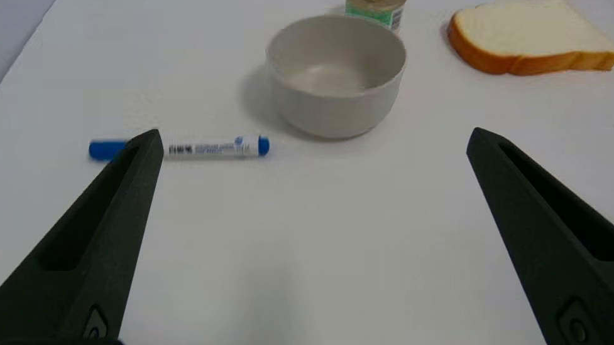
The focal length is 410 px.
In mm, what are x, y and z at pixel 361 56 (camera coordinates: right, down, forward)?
(49, -104, 363)

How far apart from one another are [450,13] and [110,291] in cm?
48.2

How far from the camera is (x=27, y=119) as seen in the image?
0.359m

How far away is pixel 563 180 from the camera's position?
0.308 metres

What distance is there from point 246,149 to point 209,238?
2.99 inches

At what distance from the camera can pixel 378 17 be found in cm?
41.1

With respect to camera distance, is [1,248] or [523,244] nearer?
[523,244]

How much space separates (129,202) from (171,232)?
0.654 ft

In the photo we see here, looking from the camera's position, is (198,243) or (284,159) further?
(284,159)

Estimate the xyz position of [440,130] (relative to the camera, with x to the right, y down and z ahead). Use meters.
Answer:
(0.112, -0.036, 0.344)

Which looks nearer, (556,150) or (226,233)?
(226,233)

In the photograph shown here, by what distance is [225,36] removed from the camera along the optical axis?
44.1 cm

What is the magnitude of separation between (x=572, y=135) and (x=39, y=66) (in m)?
0.514

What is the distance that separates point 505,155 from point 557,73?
351 mm

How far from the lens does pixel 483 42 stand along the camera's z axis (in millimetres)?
388

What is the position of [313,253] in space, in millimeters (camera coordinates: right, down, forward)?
(4, 53, 270)

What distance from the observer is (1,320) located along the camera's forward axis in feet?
0.206

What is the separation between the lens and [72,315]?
0.065 metres

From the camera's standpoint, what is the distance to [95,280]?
2.92 inches

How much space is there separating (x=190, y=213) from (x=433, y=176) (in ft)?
0.602

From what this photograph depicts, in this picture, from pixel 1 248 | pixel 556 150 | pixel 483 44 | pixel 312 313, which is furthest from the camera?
pixel 483 44

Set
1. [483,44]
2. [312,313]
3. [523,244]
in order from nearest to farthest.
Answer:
1. [523,244]
2. [312,313]
3. [483,44]

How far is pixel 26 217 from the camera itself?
0.949 ft
